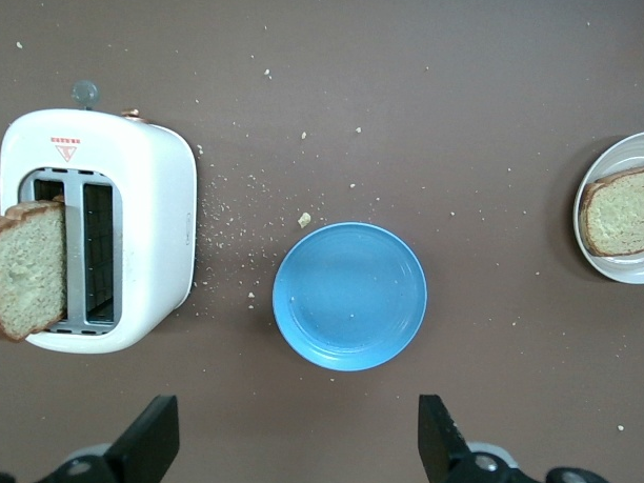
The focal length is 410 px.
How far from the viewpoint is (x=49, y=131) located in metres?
0.342

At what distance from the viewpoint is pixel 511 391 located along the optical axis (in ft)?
1.893

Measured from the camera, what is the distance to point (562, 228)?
1.776ft

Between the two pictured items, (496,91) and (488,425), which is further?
(488,425)

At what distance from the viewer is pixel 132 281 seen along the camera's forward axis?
1.202 ft

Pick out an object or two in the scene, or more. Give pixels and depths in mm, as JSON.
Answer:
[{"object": "blue plate", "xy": [349, 296], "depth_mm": 539}]

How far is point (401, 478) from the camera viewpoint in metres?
0.593

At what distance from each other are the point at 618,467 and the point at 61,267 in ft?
2.595

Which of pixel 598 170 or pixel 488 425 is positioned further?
pixel 488 425

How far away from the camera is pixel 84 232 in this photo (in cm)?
36.4

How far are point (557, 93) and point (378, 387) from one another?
1.487ft

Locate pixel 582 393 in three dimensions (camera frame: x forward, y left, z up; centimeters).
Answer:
(58.2, -38.0, -22.1)

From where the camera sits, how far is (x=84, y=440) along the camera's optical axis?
562 millimetres

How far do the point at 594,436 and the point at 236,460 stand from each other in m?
0.530

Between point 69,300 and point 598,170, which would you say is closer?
point 69,300

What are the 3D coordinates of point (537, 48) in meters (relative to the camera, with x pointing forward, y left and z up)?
(0.503, -0.267, 0.238)

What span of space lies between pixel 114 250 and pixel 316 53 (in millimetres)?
323

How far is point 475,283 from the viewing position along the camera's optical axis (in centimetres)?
54.9
